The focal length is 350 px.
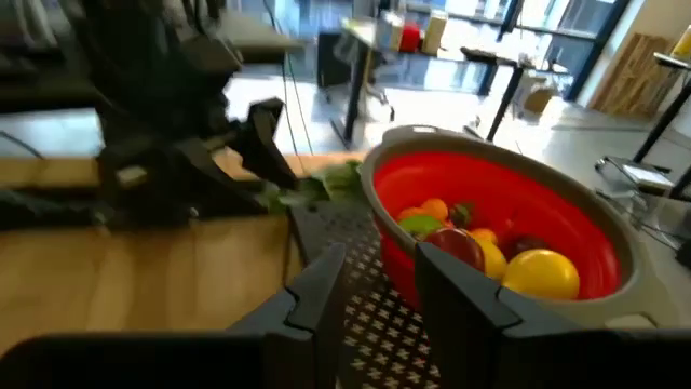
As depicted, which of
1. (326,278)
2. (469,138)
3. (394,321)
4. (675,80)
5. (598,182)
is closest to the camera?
(326,278)

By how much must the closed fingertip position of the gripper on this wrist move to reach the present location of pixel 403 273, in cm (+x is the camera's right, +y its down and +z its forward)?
(2.3, 3.4, 12.5)

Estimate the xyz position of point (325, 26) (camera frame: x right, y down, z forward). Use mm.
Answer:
(-262, -1640, 3401)

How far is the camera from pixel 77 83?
2.132ft

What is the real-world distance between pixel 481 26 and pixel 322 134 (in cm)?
237.5

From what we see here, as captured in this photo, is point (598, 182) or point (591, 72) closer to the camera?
point (598, 182)

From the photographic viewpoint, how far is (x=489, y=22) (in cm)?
376.3

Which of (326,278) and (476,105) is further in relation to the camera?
(476,105)

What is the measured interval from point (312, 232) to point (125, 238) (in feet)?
0.959

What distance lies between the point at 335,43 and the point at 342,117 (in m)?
0.705

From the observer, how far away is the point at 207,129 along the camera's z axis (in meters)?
0.310

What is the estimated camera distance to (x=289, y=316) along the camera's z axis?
0.062 m

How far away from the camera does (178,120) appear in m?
0.293

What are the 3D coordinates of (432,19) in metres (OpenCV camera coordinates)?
(0.468, -1.023, 2.041)

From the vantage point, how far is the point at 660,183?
2.660 metres

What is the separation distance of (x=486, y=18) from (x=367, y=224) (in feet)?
13.648

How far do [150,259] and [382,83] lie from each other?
3.615m

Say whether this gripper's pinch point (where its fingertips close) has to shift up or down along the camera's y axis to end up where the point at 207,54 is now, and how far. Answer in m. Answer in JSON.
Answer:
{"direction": "up", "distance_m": 0.129}

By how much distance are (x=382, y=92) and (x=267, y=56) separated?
2848 millimetres

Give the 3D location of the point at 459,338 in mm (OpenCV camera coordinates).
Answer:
(22, 30, 73)

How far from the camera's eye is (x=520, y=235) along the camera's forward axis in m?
0.303

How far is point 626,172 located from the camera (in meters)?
2.763

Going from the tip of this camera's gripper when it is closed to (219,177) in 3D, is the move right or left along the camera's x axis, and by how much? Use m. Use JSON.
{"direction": "left", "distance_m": 0.119}

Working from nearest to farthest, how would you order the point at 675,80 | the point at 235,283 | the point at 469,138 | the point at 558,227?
1. the point at 558,227
2. the point at 469,138
3. the point at 235,283
4. the point at 675,80

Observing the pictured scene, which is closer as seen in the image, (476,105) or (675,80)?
(476,105)

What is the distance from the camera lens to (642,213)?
150.7 centimetres

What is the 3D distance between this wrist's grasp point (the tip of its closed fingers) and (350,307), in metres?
0.157
